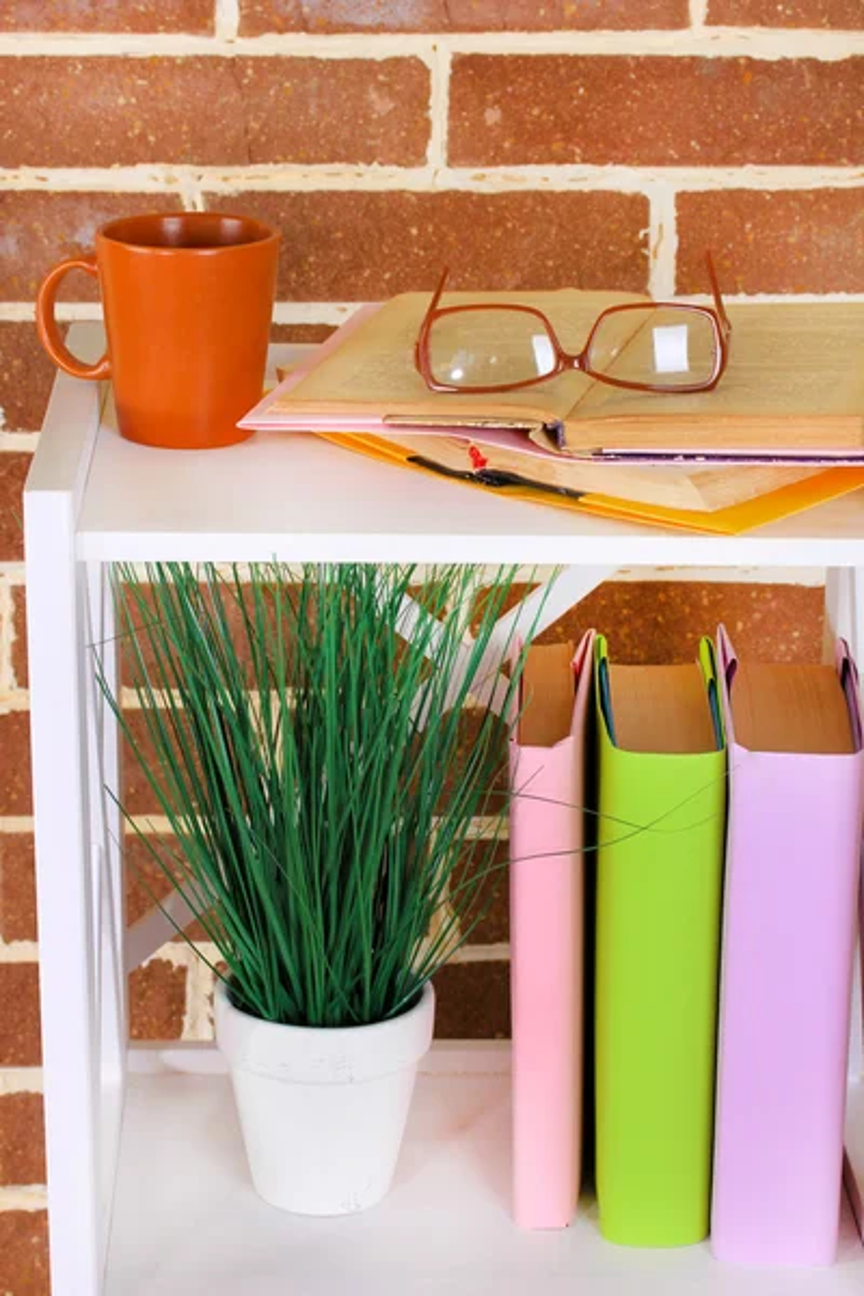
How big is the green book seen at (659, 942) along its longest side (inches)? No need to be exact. 9 inches
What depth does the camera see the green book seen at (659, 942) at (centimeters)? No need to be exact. 112 centimeters
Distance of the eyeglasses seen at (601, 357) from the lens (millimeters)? 1109 millimeters
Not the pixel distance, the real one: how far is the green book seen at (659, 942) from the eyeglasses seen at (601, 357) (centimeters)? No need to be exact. 24 centimeters
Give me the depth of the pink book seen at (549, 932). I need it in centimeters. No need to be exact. 113 centimeters
